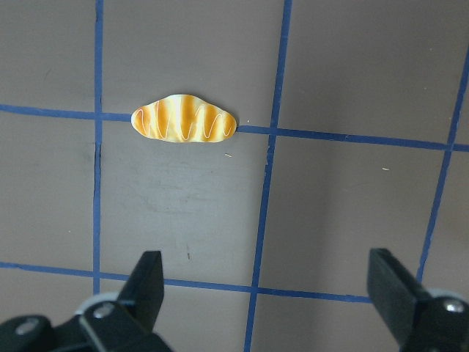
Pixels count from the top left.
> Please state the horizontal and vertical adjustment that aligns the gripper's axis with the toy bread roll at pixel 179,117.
9.4 centimeters to the left, 5.3 centimeters up
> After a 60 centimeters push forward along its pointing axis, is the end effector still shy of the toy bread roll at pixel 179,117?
nope
